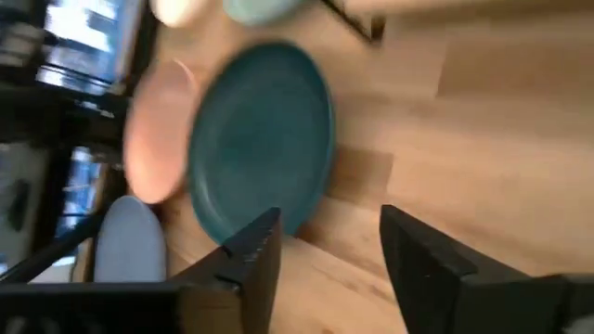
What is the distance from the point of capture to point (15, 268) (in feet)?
1.481

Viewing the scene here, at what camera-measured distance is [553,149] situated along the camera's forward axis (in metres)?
0.165

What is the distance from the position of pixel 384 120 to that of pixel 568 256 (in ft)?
0.443

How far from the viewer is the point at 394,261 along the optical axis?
0.295 feet

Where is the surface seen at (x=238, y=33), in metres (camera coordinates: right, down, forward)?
(-0.078, -0.162, 0.365)

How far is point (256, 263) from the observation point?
0.068 m

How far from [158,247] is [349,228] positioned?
10.74 inches

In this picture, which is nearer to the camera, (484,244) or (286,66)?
(484,244)

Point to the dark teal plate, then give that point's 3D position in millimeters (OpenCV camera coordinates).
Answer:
[264,130], at (-39, -38, 306)

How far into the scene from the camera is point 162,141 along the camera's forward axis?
1.503ft

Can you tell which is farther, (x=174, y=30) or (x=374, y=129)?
(x=174, y=30)

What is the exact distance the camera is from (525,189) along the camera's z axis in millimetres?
171

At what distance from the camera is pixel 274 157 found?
0.970 ft

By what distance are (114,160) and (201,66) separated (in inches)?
9.22

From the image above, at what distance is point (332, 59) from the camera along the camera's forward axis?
0.269m

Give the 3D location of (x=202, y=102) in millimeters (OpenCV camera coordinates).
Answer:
(-113, -73, 338)

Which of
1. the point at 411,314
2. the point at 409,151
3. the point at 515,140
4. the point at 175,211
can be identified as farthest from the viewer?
the point at 175,211

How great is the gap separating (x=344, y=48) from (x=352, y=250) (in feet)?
0.560
